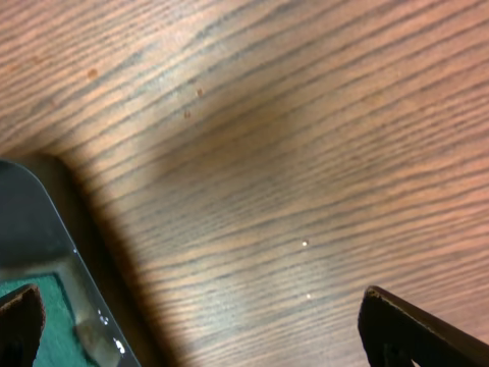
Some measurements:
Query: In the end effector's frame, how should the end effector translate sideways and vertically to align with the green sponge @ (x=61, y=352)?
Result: 8.8 cm left, then 11.4 cm down
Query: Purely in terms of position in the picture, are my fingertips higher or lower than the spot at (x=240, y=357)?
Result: Higher
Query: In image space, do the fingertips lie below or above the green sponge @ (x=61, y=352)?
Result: Above
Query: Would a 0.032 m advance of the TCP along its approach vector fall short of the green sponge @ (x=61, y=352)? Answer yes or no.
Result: Yes
